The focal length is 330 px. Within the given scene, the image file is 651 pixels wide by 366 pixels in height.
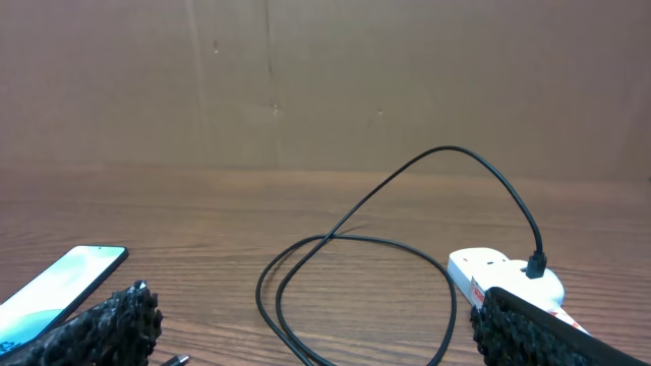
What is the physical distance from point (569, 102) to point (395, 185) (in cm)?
31.2

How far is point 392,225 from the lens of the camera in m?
0.464

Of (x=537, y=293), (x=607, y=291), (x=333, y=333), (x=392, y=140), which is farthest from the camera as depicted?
(x=392, y=140)

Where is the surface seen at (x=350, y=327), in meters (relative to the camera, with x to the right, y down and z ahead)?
(0.026, 0.137, 0.309)

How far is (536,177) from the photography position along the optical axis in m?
0.590

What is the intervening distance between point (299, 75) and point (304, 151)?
0.461 feet

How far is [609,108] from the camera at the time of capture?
529 millimetres

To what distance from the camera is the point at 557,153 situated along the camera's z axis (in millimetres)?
568

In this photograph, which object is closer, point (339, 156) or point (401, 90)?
point (401, 90)

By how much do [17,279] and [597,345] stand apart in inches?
20.50

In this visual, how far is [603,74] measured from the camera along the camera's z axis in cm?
51.2

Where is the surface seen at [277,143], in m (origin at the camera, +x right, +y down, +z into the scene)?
(-0.087, -0.072, 0.636)

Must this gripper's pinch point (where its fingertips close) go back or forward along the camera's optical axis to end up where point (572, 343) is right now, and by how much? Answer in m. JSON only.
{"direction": "back", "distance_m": 0.033}

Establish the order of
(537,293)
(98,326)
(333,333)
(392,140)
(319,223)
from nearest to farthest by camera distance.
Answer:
(98,326) < (537,293) < (333,333) < (319,223) < (392,140)

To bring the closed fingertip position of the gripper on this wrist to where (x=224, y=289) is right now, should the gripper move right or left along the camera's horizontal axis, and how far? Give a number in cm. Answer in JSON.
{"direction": "left", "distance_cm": 10.7}

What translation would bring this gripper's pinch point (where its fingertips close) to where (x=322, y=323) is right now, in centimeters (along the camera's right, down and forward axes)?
(0.1, 10.1, 21.9)

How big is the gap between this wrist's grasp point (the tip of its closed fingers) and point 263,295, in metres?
0.275

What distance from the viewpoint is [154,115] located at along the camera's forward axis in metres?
0.649

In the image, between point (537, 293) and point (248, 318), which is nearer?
point (537, 293)

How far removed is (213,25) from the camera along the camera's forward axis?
568 mm

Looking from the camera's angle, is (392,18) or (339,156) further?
(339,156)

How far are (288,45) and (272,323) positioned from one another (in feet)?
1.465

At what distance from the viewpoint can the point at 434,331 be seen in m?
0.302

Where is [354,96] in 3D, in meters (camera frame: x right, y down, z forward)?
(0.056, -0.150, 0.580)

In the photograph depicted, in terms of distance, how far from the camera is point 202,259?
1.326 ft

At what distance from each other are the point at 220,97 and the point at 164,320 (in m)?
0.418

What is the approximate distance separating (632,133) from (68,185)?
98.8cm
